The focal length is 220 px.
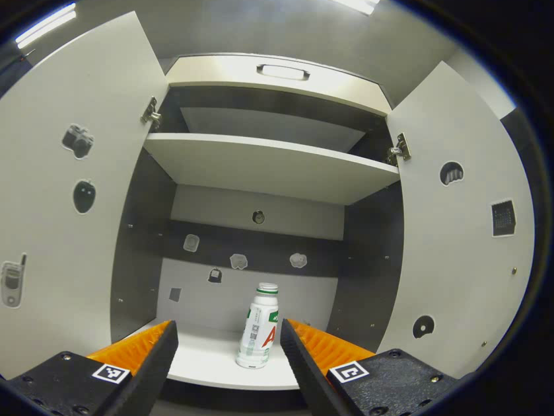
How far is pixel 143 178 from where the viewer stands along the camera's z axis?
1.103ft

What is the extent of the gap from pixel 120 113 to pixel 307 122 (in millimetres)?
392

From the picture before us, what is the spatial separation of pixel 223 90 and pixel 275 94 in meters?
0.104

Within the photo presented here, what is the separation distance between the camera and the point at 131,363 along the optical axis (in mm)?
58

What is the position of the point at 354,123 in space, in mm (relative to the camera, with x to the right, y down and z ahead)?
(191, -221, 436)

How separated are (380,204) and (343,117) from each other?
22.7 centimetres

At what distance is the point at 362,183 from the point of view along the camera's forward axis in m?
0.418

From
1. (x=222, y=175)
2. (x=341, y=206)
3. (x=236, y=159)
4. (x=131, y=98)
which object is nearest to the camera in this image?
(x=131, y=98)

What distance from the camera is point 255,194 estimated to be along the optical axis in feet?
1.900

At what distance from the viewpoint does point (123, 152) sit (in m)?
0.232

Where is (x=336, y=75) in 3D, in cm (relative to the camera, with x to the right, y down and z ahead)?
(15.8, -34.2, 38.2)

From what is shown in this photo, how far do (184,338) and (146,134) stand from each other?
50.6 cm

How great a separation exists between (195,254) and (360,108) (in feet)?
1.853

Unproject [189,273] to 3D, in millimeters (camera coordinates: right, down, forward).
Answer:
(-223, 196, 493)

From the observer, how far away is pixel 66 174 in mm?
129

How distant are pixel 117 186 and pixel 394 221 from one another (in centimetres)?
47.4

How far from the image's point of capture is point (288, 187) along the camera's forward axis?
503 millimetres

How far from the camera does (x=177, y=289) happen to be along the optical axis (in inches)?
18.75

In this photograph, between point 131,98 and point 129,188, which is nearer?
point 131,98

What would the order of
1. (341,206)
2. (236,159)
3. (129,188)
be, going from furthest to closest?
(341,206)
(236,159)
(129,188)

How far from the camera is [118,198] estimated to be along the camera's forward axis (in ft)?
0.777

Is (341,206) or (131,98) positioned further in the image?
(341,206)

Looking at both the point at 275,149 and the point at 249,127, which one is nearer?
the point at 275,149
